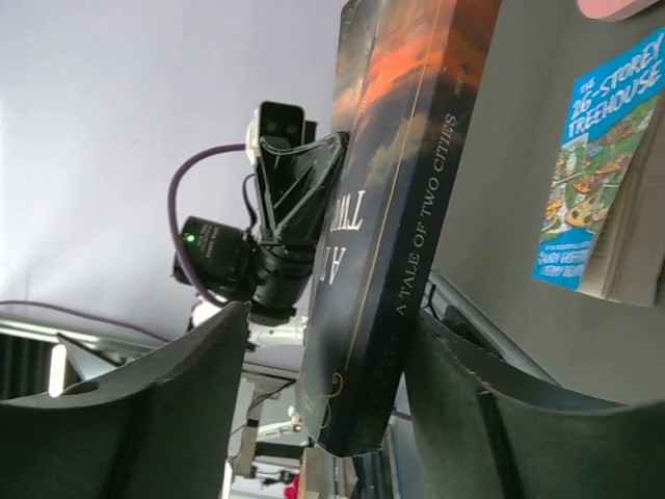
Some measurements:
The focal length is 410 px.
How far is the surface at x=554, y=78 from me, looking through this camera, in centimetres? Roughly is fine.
I'd say 47 cm.

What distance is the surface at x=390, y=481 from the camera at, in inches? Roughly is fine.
That's 29 in.

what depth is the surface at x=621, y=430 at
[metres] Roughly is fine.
The depth is 0.04 m.

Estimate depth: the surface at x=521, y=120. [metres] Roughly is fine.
The depth is 0.54 m.

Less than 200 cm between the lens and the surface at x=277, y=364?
yes

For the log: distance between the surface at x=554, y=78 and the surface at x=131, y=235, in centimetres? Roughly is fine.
It's about 81 cm.

